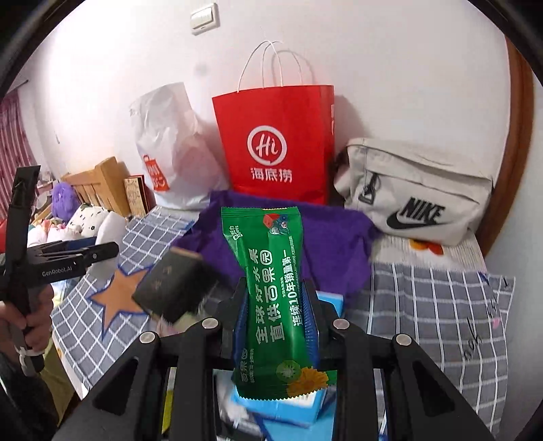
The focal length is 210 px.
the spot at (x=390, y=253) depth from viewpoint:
13.8 inches
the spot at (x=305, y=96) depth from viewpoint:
12.0 inches
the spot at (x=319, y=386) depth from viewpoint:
3.4 inches
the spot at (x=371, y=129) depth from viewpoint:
15.7 inches
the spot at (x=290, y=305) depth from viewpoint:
4.2 inches
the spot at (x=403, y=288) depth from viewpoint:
11.2 inches
